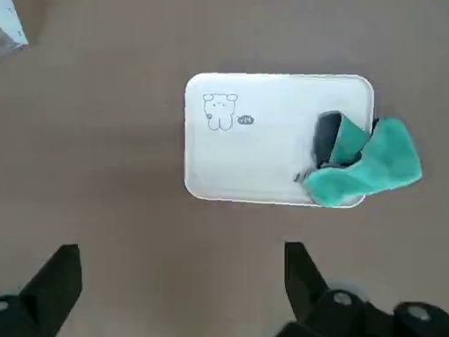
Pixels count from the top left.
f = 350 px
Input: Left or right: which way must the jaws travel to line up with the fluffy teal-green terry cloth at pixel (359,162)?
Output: right
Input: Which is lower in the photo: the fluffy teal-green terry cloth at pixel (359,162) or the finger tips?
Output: the finger tips
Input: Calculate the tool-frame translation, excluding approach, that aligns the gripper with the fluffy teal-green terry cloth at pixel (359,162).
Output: right by 24.3 cm, down by 4.8 cm
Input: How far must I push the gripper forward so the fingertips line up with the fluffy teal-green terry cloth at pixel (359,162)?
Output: 36.8 cm
